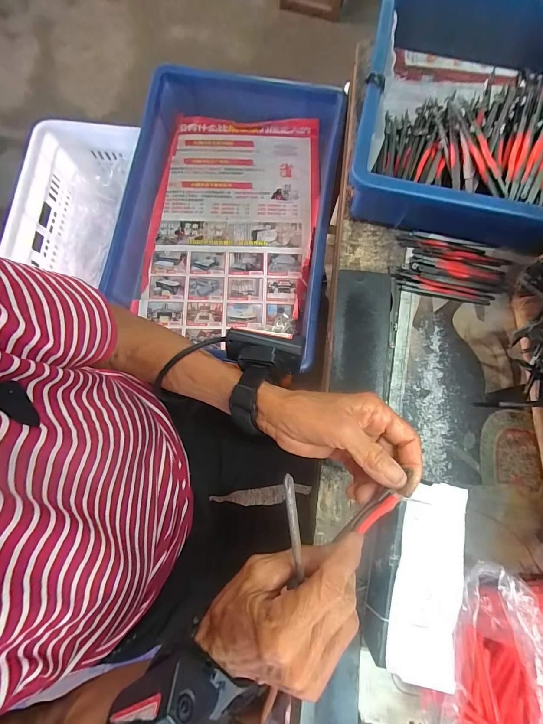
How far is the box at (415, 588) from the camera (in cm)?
29.5
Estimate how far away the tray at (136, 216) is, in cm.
47.6
